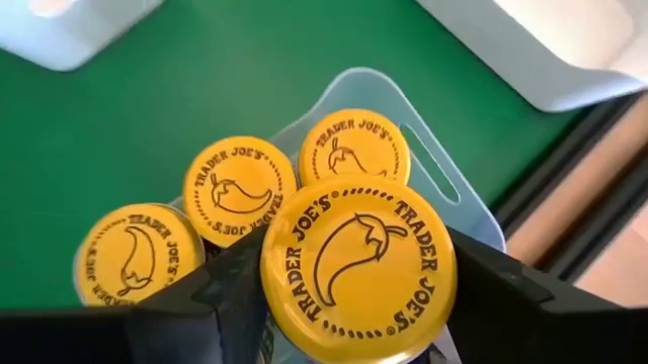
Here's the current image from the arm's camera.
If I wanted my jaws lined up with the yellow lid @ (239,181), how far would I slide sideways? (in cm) 4.6cm left.
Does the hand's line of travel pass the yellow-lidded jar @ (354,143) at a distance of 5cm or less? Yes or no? Yes.
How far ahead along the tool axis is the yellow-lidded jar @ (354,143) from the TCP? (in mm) 45mm.
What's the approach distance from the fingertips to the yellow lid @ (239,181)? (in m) 0.035m.
